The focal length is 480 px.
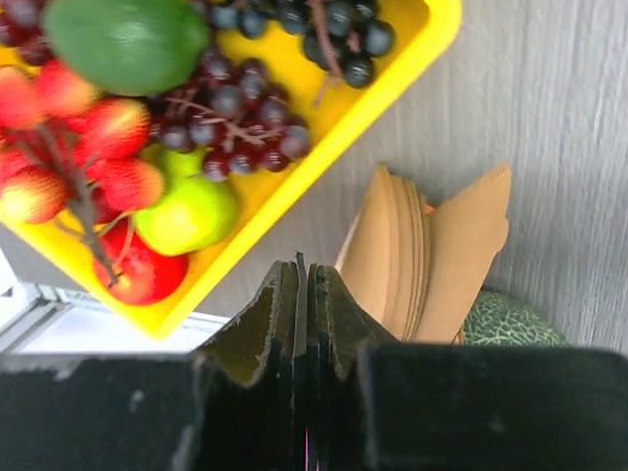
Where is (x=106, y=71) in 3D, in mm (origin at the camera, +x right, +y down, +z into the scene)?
(-108, -85, 242)

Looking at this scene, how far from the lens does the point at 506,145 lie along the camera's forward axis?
0.936 feet

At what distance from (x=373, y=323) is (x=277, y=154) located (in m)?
0.218

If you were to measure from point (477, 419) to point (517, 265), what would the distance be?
1.066ft

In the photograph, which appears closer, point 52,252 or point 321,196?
point 321,196

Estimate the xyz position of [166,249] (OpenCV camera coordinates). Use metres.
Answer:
(-0.106, 0.010, 0.343)

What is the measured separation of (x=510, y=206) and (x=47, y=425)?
12.31 inches

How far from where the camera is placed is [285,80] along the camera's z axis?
1.003 ft

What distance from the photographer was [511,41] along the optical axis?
253 mm

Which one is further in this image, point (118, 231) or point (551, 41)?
point (118, 231)

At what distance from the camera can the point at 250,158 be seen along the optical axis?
0.991 feet

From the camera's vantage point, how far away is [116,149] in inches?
11.10

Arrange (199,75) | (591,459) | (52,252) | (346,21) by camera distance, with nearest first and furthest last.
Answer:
(591,459) → (346,21) → (199,75) → (52,252)

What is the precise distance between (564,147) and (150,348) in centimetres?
47.8

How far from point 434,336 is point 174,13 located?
0.222 metres

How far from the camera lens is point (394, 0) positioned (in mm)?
240

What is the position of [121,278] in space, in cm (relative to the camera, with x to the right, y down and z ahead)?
(-15.2, 3.4, 37.3)

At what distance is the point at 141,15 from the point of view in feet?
0.756

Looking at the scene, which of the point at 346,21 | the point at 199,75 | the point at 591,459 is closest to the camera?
the point at 591,459

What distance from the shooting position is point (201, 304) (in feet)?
1.555

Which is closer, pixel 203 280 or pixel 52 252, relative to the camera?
pixel 203 280

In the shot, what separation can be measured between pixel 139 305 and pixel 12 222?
13.0cm

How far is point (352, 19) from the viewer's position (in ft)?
0.746
